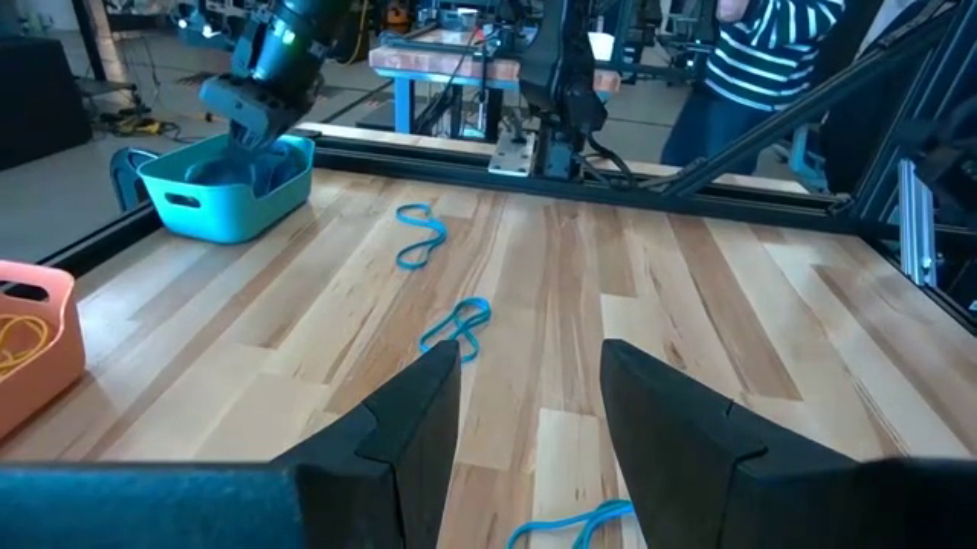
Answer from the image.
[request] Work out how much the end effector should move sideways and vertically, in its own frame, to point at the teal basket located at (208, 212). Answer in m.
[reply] left by 0.251 meters and down by 0.034 meters
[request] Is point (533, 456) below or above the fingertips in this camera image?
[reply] below
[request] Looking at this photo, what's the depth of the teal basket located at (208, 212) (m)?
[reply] around 0.415 meters
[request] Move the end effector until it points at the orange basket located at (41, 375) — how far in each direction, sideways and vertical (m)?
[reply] left by 0.250 meters and down by 0.082 meters
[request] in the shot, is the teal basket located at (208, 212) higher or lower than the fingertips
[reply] higher
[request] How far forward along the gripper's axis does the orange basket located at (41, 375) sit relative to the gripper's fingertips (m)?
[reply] around 0.129 meters
